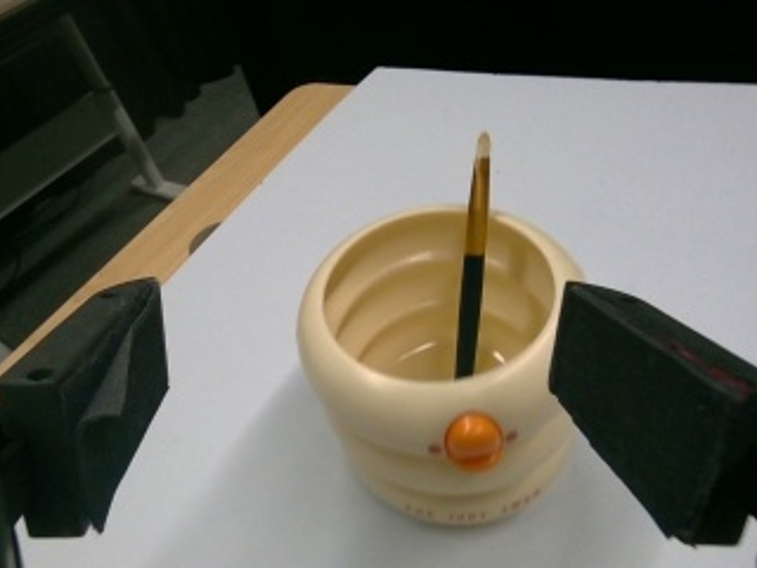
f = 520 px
The small orange knob at column 474, row 439 has a width of 0.017 metres.
Looking at the small orange knob at column 474, row 439 and the thin brush at column 476, row 249, the camera sits closer to the small orange knob.
